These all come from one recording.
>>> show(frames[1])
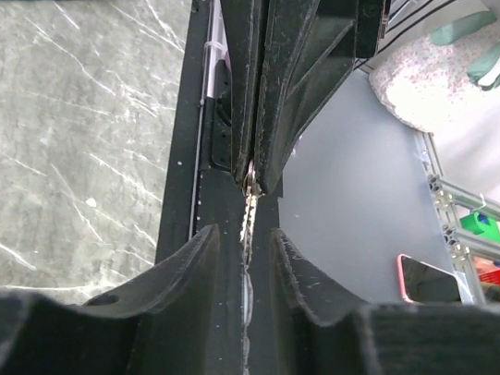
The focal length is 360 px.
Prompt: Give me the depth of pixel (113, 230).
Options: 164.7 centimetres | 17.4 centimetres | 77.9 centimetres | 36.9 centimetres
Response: 36.9 centimetres

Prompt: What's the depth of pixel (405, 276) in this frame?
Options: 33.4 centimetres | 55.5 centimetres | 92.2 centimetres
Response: 55.5 centimetres

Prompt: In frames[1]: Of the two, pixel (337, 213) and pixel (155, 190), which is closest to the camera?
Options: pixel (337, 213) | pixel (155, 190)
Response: pixel (155, 190)

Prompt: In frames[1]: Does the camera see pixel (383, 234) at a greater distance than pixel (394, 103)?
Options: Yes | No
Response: No

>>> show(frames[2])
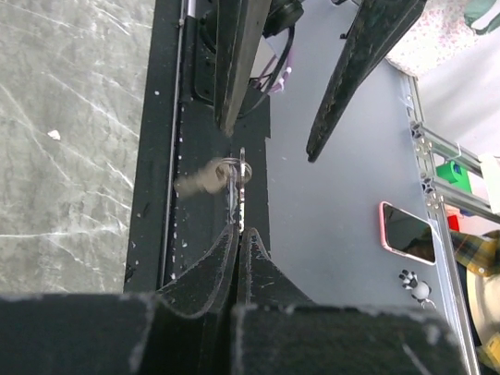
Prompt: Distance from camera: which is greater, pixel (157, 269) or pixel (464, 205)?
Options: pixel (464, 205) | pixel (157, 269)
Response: pixel (464, 205)

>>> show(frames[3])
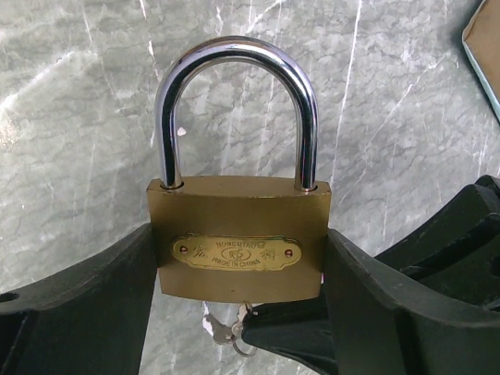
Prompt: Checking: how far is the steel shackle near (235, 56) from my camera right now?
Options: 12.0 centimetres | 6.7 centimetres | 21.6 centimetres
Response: 12.0 centimetres

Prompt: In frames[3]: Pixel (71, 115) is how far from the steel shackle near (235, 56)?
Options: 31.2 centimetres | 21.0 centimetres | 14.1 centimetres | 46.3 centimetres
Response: 14.1 centimetres

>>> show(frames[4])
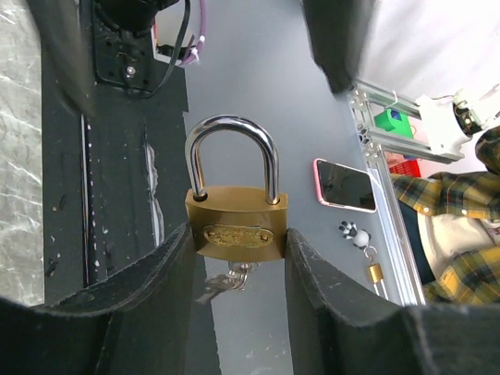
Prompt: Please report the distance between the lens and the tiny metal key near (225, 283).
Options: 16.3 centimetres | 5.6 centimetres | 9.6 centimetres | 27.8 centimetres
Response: 16.3 centimetres

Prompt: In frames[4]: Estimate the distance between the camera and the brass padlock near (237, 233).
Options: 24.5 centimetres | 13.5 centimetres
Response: 13.5 centimetres

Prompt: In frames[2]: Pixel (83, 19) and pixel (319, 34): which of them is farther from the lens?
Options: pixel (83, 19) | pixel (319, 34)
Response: pixel (319, 34)

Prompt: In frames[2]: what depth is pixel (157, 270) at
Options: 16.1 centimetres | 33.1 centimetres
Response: 33.1 centimetres

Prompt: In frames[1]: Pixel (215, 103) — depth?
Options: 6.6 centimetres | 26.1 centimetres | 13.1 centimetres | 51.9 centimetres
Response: 51.9 centimetres

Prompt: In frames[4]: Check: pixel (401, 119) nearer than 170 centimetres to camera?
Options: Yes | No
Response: Yes

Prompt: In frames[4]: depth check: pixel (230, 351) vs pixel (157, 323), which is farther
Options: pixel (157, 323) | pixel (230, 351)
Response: pixel (230, 351)

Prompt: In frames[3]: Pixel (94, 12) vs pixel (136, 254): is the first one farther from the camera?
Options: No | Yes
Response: Yes

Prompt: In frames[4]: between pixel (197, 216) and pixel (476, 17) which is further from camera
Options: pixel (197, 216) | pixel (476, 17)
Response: pixel (476, 17)

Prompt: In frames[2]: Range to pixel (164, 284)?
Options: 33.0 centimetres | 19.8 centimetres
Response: 33.0 centimetres

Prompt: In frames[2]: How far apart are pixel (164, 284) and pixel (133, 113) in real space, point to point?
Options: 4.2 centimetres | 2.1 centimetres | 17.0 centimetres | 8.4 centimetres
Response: 17.0 centimetres

